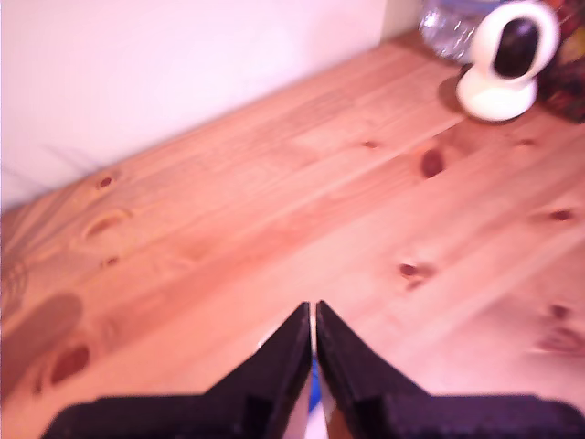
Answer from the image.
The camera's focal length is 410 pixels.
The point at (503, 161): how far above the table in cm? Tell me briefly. Relative to the table, the height of the point at (503, 161) is 0.0 centimetres.
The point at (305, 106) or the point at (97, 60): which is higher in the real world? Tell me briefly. Of the point at (305, 106) and the point at (97, 60), the point at (97, 60) is higher.
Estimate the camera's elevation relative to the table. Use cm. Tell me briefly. The camera is 34.7 centimetres above the table.
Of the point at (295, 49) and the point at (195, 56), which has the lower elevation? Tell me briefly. Of the point at (295, 49) and the point at (195, 56), the point at (295, 49) is lower.
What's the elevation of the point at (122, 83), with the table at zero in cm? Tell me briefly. Measured up from the table, the point at (122, 83) is at 9.2 centimetres.
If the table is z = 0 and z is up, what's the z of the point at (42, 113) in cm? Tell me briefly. Relative to the table, the height of the point at (42, 113) is 9.3 centimetres.
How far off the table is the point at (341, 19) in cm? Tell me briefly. Measured up from the table, the point at (341, 19) is at 6.2 centimetres.
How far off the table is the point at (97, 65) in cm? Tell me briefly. Relative to the table, the height of the point at (97, 65) is 12.0 centimetres.
